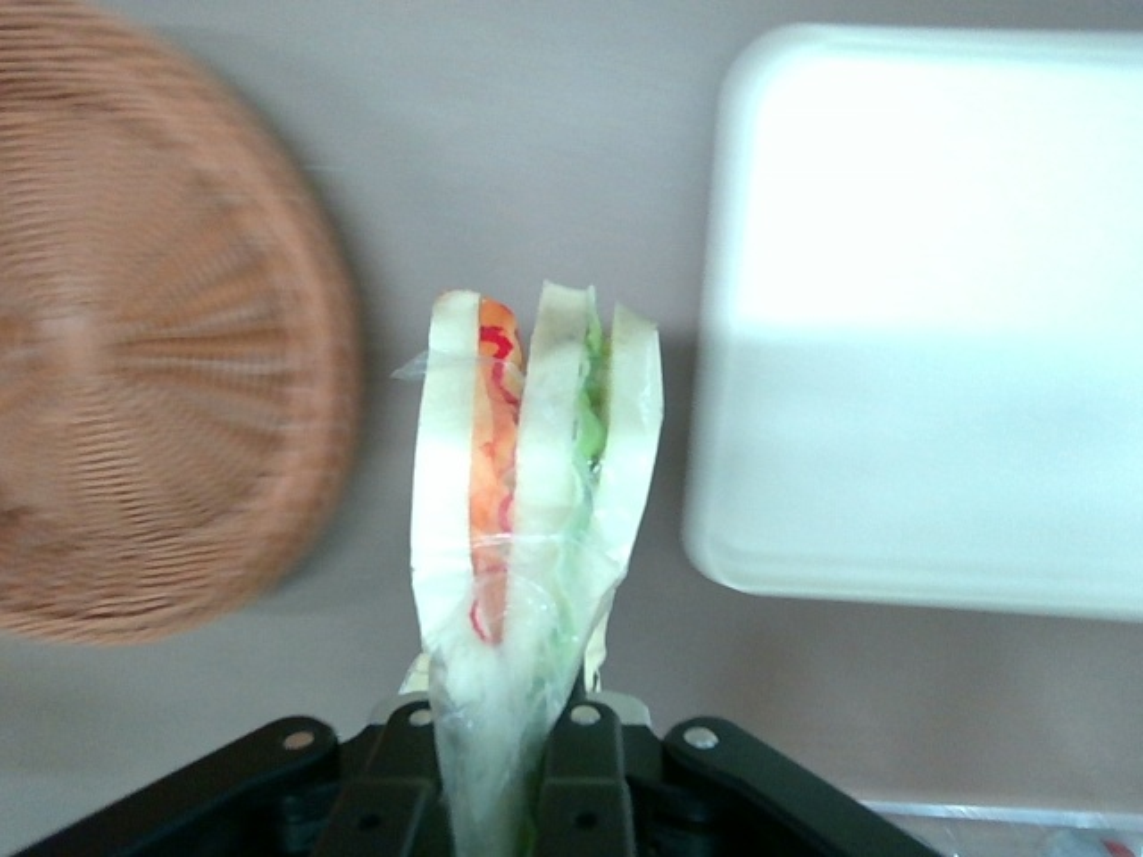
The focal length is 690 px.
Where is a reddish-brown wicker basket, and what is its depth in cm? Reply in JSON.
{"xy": [181, 388], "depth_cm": 34.0}
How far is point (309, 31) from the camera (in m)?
0.300
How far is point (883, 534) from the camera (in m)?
0.356
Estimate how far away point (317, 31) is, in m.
0.300
